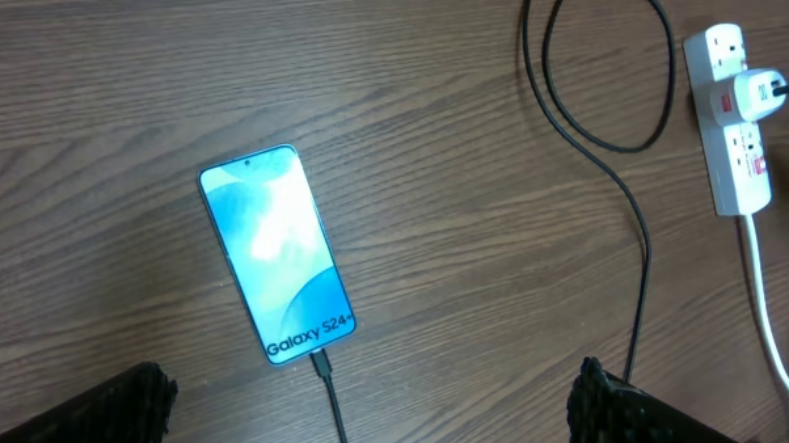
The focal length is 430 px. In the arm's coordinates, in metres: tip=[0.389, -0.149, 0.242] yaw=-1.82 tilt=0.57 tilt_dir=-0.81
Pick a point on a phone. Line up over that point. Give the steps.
Phone: at (253, 188)
Where the gripper would land: (272, 284)
Offset right in the picture ≈ -0.014 m
Offset up in the picture ≈ 0.073 m
Picture right, in the arm's axes = (cos(yaw), sin(yaw)) = (cos(-1.82), sin(-1.82)) = (-0.247, -0.969)
Picture up, in the arm's axes = (-sin(yaw), cos(yaw)) = (0.969, -0.247)
Move = offset right · picture right + offset up · picture up = -0.014 · (-0.247, -0.969) + 0.073 · (0.969, -0.247) = (0.074, -0.004) m
New position = tip + move = (0.389, -0.149) + (0.074, -0.004) = (0.463, -0.153) m
Distance to move = √(0.074² + (-0.004)²) = 0.074 m
Lined up already (within 0.02 m)? 0.074 ≥ 0.02, so no
